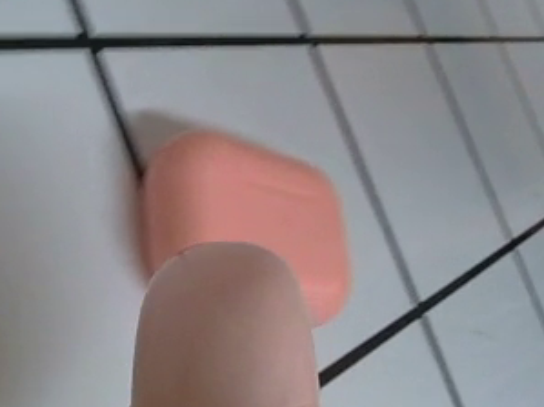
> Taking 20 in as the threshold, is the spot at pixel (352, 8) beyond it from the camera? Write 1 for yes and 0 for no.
0
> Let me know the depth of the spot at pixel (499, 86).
15.2 in
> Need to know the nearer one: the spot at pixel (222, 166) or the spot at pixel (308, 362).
The spot at pixel (308, 362)
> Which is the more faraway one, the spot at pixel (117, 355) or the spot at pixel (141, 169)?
The spot at pixel (141, 169)
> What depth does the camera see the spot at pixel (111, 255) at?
6.1 in
